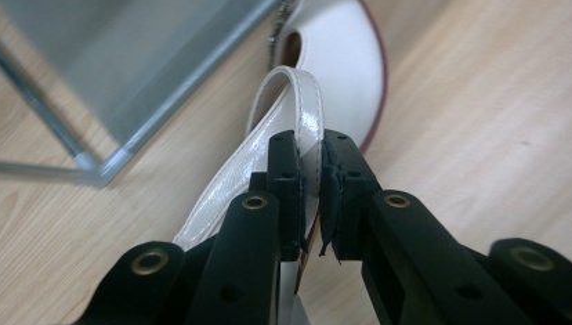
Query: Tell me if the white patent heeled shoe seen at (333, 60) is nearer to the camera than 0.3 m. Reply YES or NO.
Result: YES
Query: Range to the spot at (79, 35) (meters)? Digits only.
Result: 0.226
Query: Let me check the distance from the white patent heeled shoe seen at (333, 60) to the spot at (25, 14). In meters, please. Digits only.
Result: 0.245
